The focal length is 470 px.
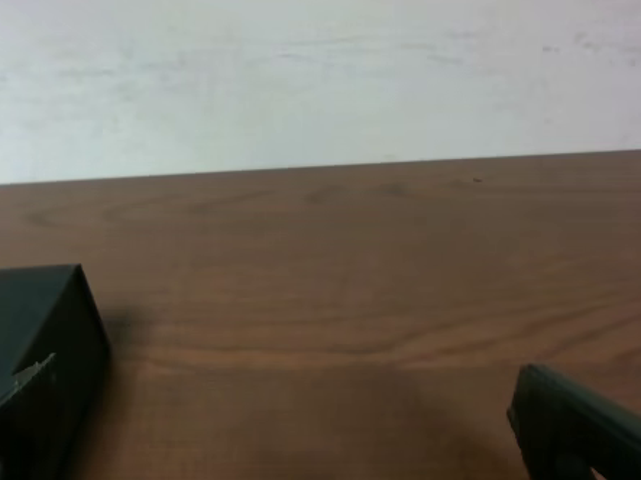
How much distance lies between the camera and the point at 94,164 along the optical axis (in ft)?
1.998

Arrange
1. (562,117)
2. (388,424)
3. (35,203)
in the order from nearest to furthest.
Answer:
(388,424) → (35,203) → (562,117)

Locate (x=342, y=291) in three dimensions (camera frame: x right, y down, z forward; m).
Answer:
(0.017, 0.043, 0.396)

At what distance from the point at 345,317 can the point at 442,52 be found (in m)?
0.358

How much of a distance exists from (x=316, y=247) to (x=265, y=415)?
0.635 ft

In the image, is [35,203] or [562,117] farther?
[562,117]

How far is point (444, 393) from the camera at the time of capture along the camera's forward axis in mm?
305

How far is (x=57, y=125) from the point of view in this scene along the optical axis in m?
0.579

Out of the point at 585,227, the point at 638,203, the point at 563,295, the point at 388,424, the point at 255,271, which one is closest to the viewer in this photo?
the point at 388,424

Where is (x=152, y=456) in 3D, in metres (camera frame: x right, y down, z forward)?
(-0.099, 0.127, 0.270)

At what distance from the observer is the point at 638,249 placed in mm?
434

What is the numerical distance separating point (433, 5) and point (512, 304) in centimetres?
34.9

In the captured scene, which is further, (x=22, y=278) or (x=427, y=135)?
(x=427, y=135)

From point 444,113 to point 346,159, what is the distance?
134mm

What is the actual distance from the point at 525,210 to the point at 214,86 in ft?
1.250

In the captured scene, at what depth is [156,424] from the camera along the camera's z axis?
0.289 meters

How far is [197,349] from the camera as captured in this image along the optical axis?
34.4cm

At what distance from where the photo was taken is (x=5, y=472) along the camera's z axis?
7.8cm

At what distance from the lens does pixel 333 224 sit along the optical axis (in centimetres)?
49.2

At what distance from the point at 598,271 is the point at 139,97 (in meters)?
0.524

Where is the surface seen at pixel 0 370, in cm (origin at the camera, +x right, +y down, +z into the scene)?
(-15.9, 6.5, 22.1)

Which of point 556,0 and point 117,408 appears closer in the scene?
point 117,408

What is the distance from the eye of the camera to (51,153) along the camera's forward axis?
60.0 cm
